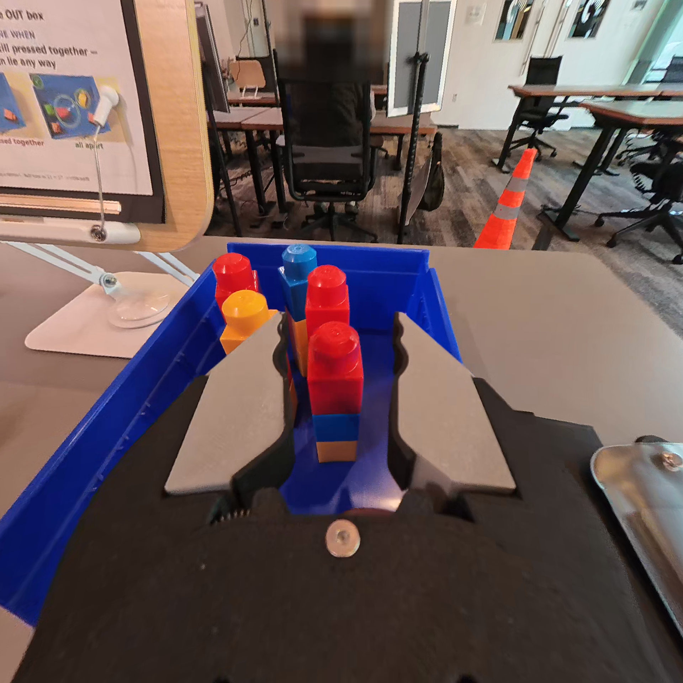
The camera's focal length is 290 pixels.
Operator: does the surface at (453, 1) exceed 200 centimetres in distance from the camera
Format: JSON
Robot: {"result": false}
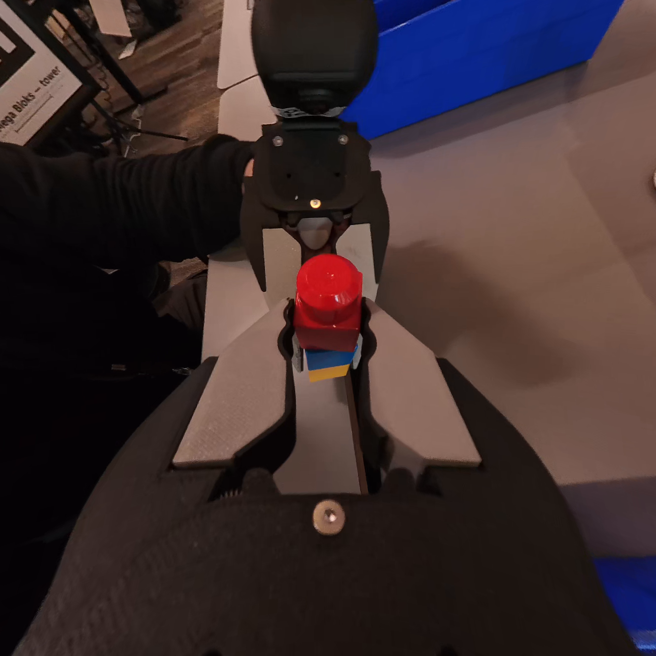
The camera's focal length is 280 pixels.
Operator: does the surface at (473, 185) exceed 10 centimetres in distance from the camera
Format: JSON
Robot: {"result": true}
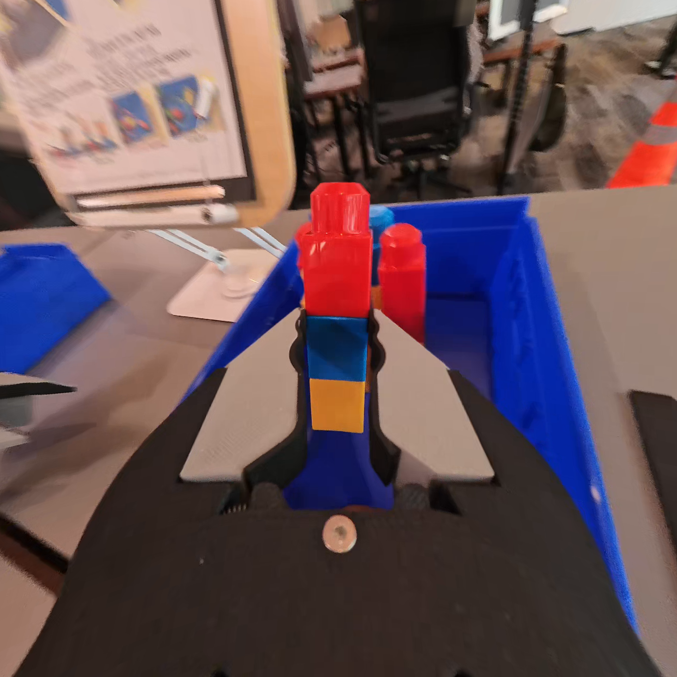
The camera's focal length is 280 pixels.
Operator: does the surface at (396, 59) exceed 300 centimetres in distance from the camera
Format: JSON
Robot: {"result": false}
